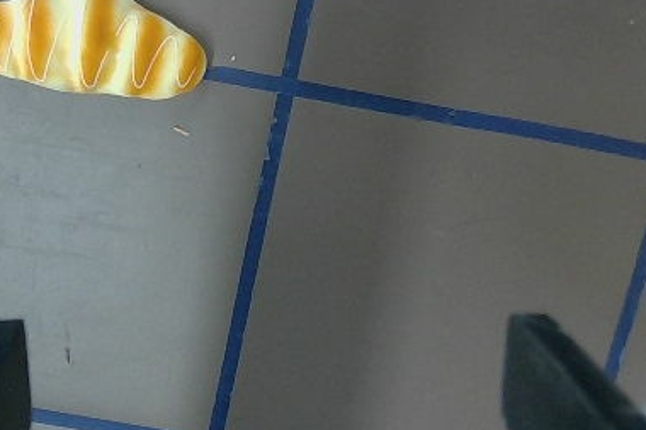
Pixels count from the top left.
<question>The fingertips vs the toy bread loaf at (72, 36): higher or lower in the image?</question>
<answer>The fingertips are lower in the image.</answer>
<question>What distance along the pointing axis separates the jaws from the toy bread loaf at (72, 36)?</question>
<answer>Approx. 28.6 cm.</answer>
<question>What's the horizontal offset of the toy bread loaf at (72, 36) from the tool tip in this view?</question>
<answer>Approximately 9.3 cm left.</answer>
